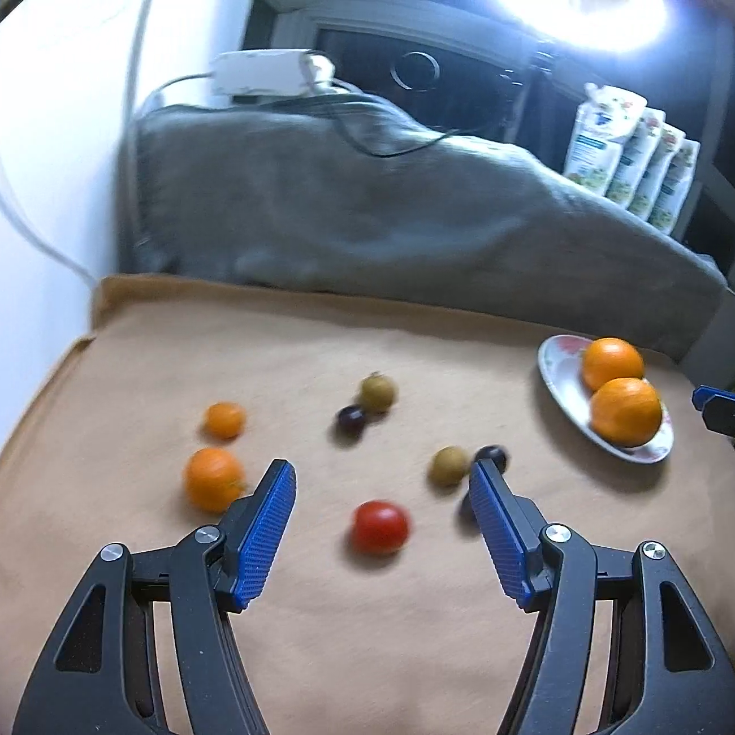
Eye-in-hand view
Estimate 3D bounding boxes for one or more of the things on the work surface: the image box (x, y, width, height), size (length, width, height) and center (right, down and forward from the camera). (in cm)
- red tomato: [351, 500, 58, 55], [3.0, 2.5, 2.3], [0.6, 9.0, 17.7] cm

